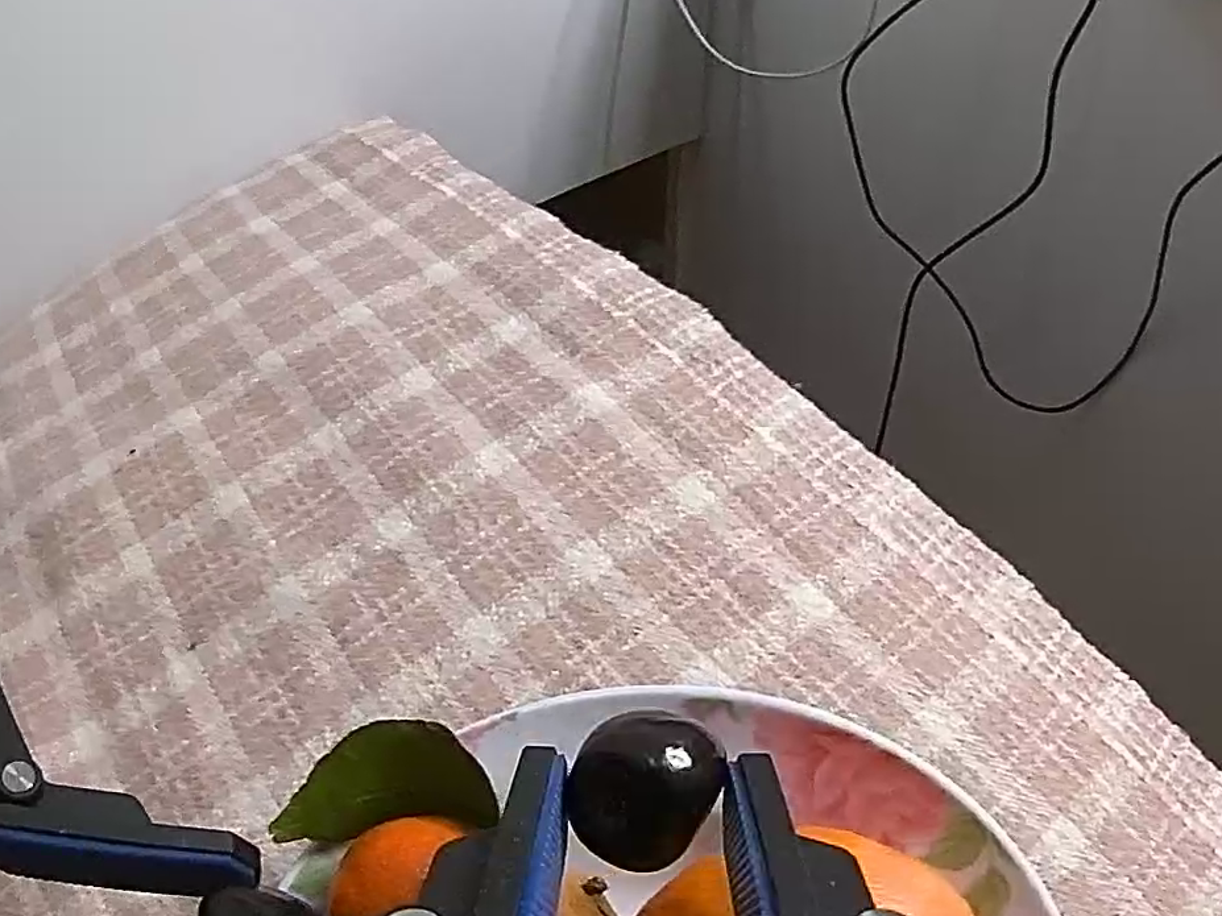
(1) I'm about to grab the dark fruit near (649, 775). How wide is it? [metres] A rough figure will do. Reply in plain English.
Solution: From the image, the width of the dark fruit near (649, 775) is estimated at 0.02 m.
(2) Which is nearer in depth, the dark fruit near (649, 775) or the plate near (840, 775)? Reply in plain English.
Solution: In this photo, of the dark fruit near (649, 775) and the plate near (840, 775), the one closer to the camera is the dark fruit.
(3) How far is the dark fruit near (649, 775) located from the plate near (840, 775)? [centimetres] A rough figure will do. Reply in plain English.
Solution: The distance of the dark fruit near (649, 775) from the plate near (840, 775) is about 7 cm.
